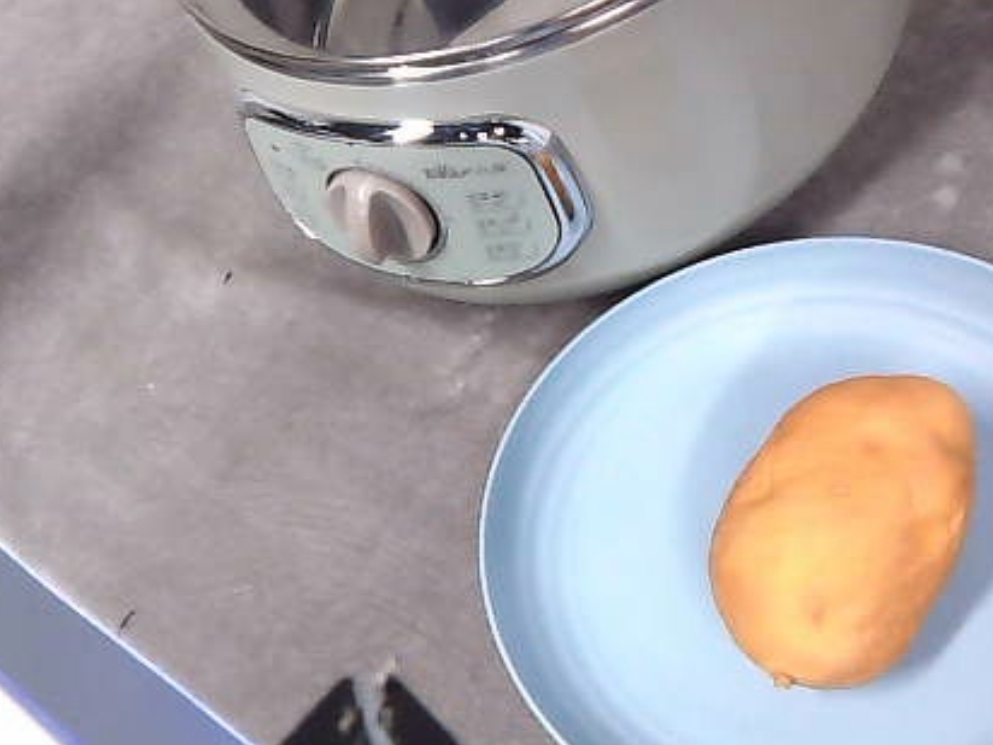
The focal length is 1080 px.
Rotating the picture 90 degrees counterclockwise, which would sit farther right, the lid or the potato?
The potato
As a diptych made by cutting this image in two, which panel omits the potato, left or right?
Left
Which way, rightward or leftward in the camera's view, must the potato be slid to knock into the lid?
Leftward
